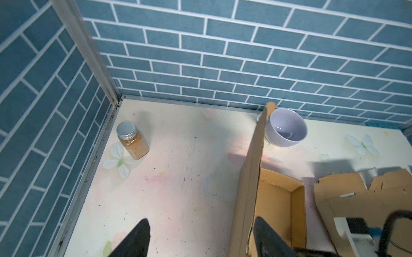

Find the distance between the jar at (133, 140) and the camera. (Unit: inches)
14.0 in
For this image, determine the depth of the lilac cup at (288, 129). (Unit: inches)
20.5 in
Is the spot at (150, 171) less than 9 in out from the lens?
No
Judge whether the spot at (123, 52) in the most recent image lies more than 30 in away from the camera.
No
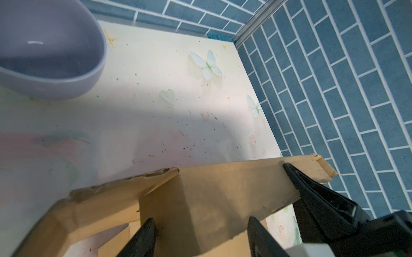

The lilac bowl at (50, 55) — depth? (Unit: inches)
7.7 in
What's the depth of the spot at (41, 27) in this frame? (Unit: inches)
7.2 in
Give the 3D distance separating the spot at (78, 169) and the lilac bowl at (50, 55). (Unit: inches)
5.9 in
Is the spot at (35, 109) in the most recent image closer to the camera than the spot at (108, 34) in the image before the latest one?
Yes
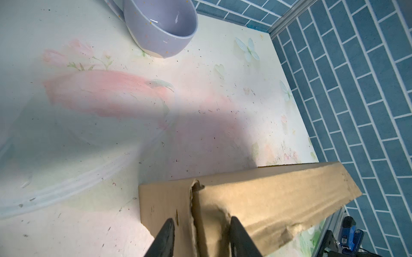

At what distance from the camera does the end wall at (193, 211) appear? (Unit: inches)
3.3 in
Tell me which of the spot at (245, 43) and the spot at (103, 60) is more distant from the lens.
The spot at (245, 43)
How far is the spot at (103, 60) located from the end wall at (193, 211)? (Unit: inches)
10.4 in
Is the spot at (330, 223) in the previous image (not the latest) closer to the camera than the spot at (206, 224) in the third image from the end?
Yes
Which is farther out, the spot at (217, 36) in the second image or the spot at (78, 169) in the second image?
The spot at (217, 36) in the second image
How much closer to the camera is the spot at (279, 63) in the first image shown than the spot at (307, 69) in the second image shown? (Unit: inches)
3.1 in
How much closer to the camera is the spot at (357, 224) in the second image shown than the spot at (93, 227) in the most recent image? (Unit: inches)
1.6 in
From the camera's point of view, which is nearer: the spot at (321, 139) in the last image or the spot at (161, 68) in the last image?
The spot at (161, 68) in the last image
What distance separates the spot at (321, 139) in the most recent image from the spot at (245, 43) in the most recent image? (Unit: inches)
20.1 in
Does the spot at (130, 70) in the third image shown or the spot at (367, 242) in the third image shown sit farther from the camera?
The spot at (367, 242) in the third image shown
